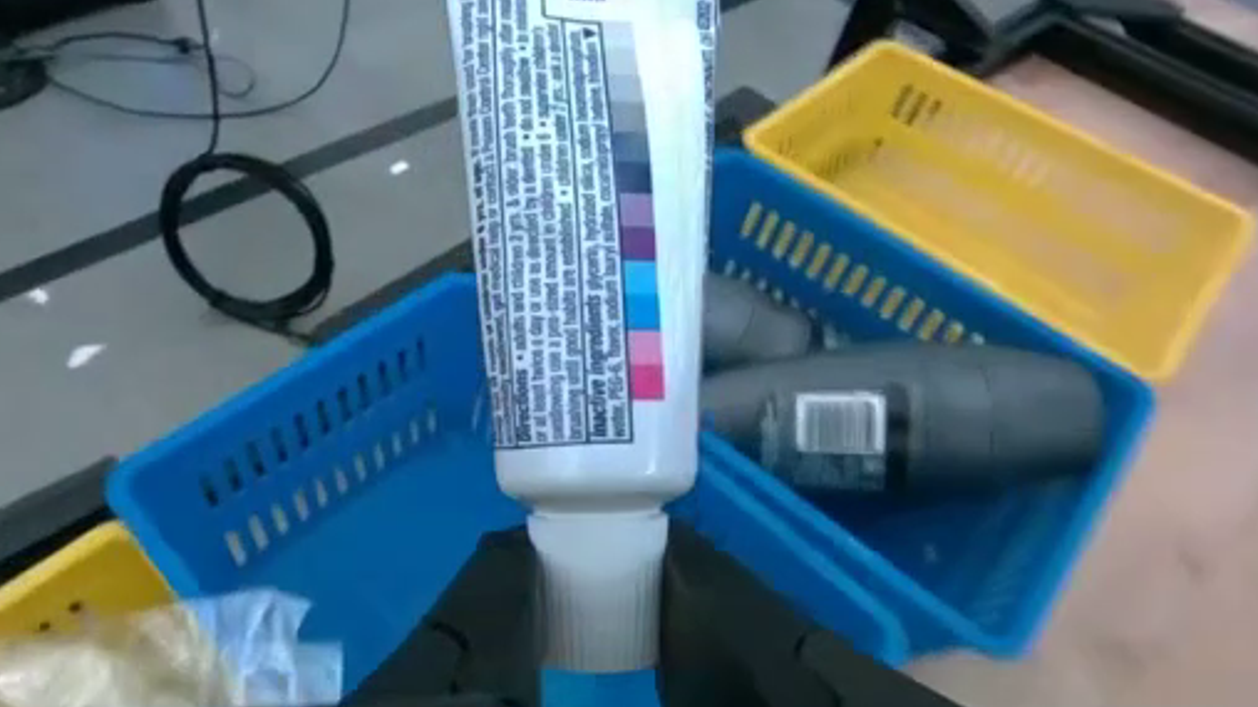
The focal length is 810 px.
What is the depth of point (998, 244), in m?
0.333
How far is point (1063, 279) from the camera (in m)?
0.322
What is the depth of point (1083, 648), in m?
0.237
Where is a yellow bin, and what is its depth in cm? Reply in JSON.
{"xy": [1013, 179], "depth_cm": 32.5}
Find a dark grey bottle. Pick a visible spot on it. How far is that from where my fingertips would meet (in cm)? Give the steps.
Where the fingertips would meet: pixel (597, 550), depth ≈ 11.0 cm
Dark grey bottle: pixel (914, 420), depth ≈ 20.9 cm
Ahead = object depth − fingertip depth = 20.9 − 11.0 = 9.9 cm
Right of the fingertips ≈ 9.2 cm
Down from the fingertips ≈ -1.6 cm
Distance = √(ahead² + right² + down²) = √(9.9² + 9.2² + (-1.6)²) = 13.6 cm
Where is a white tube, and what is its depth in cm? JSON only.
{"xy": [566, 229], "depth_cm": 9.0}
